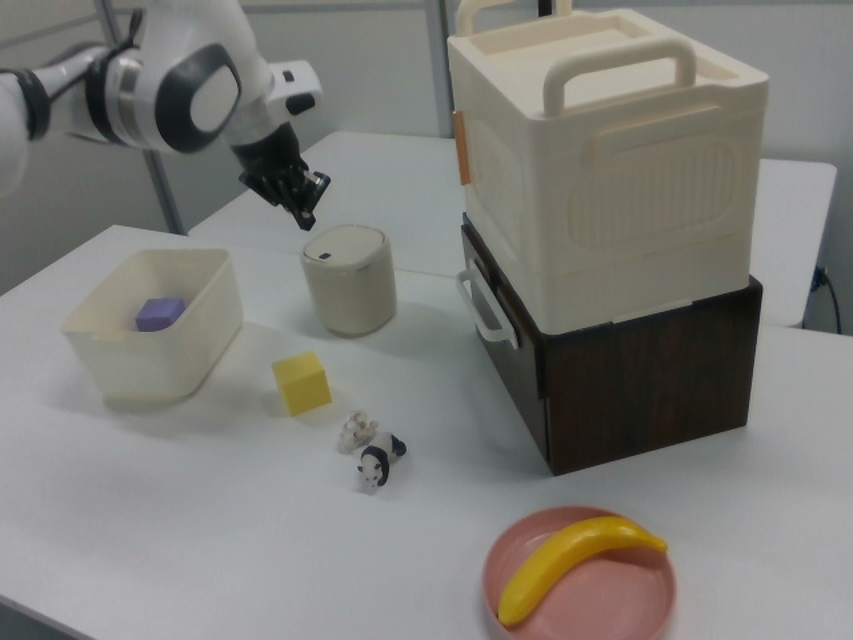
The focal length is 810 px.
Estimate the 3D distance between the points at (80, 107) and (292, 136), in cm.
23.5
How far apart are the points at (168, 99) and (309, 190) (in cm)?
24.9
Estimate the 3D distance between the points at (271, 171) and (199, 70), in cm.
18.7
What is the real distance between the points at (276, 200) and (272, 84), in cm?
18.5
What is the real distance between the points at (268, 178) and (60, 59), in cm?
26.4
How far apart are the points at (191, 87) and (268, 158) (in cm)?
17.3
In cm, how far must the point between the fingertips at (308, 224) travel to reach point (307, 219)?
2.4
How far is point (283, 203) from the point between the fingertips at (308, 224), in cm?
5.4
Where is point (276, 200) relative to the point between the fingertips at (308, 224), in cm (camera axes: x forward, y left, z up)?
-3.7, 3.5, 2.6
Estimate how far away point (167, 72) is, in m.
0.757
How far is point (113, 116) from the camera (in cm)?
78.4
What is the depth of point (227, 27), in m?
0.803
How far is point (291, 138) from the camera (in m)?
0.940
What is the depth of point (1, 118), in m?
0.601
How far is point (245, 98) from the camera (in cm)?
85.8
